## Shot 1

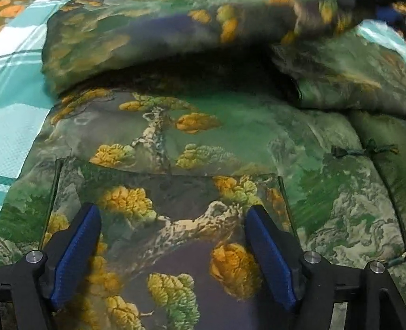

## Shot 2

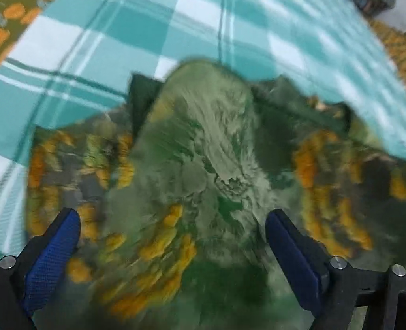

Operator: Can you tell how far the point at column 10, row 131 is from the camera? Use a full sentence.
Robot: Looking through the camera, the point at column 10, row 131 is about 15.0cm away.
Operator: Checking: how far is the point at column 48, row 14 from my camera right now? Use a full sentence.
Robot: From where the picture was taken, the point at column 48, row 14 is about 19.9cm away.
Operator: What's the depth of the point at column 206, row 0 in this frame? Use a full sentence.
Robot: The depth of the point at column 206, row 0 is 33.2cm.
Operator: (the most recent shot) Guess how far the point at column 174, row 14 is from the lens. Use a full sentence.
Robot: The estimated depth of the point at column 174, row 14 from the camera is 28.2cm.
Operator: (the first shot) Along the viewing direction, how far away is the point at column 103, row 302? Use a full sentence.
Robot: From where the picture was taken, the point at column 103, row 302 is about 8.8cm away.
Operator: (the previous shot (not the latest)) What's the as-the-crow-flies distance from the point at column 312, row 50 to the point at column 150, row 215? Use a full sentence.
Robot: The direct distance between the point at column 312, row 50 and the point at column 150, row 215 works out to 25.1cm.
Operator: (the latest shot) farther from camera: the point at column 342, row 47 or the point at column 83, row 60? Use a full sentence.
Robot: Comparing the point at column 83, row 60 and the point at column 342, row 47, the more distant object is the point at column 342, row 47.
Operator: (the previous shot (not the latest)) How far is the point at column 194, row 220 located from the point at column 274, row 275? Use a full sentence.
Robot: Measured in 3D, the distance from the point at column 194, row 220 to the point at column 274, row 275 is 5.2cm.
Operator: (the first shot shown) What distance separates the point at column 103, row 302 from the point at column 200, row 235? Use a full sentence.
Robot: The distance separating the point at column 103, row 302 and the point at column 200, row 235 is roughly 5.7cm.
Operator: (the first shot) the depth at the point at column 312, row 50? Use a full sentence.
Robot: The point at column 312, row 50 has a depth from the camera of 24.0cm.
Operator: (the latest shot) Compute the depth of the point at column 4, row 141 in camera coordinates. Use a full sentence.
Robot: The range from the camera to the point at column 4, row 141 is 14.5cm.
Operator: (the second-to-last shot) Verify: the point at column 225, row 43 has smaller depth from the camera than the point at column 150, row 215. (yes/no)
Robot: No.
